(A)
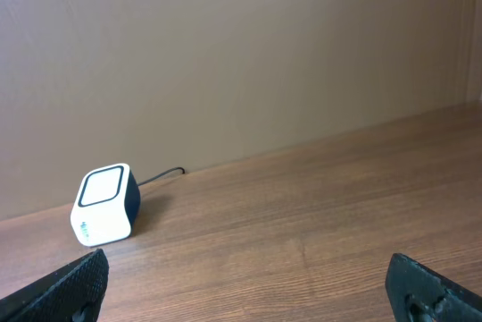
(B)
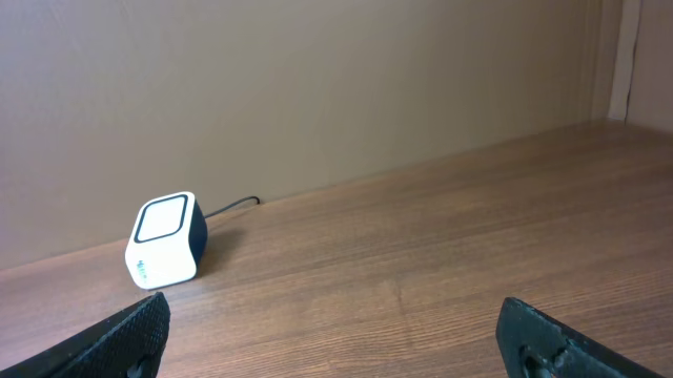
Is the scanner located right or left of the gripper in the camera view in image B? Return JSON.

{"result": "left"}

